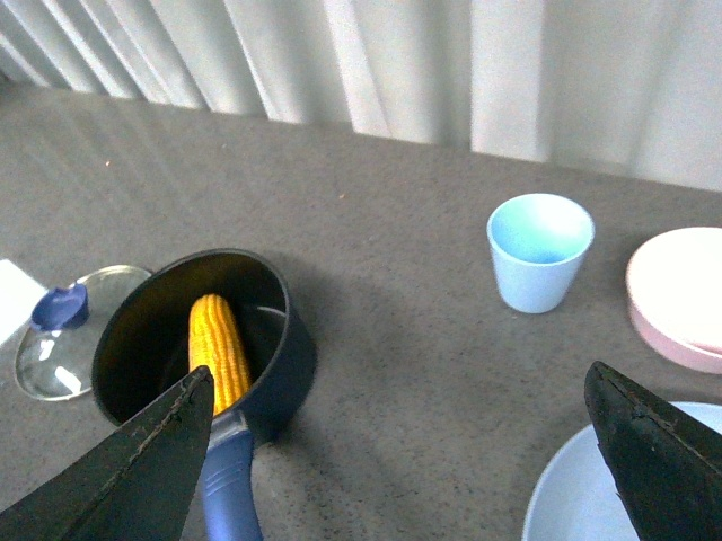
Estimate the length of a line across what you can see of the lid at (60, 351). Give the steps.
Real size: about 16.8 cm
Edge pixels: (36, 397), (104, 269)
Size in pixels = sqrt((104 - 36)^2 + (397 - 269)^2) = 145 px
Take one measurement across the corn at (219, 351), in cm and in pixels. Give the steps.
Real size: about 4.4 cm
Edge pixels: (190, 361), (241, 345)
Size in pixels = sqrt((241 - 190)^2 + (361 - 345)^2) = 53 px
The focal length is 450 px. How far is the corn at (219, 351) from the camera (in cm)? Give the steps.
Depth = focal length * real size / size in pixels = 450 * 4.4 / 53 = 37.4 cm
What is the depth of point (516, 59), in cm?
42.2
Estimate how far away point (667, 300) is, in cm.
36.3
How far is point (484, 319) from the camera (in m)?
0.398
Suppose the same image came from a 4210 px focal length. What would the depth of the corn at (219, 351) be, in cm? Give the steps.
Depth = focal length * real size / size in pixels = 4210 * 4.4 / 53 = 349.5 cm
